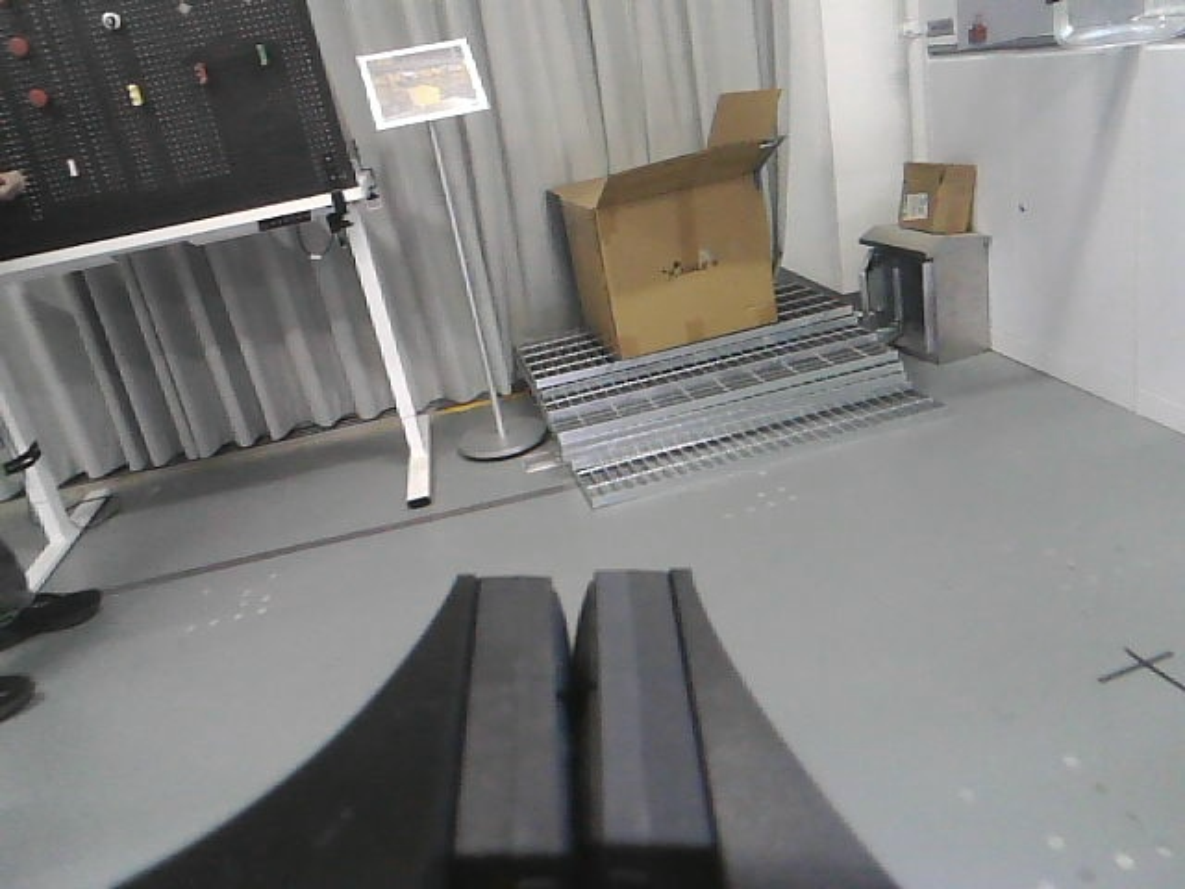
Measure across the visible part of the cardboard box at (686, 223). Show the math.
Physical size ~ 61.7 cm
Endpoints: (570, 253), (764, 204)
Size in the image = sqrt((764 - 570)**2 + (253 - 204)**2) = 200 px
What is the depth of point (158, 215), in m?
2.19
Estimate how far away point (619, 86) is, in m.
2.99
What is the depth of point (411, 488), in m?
2.51
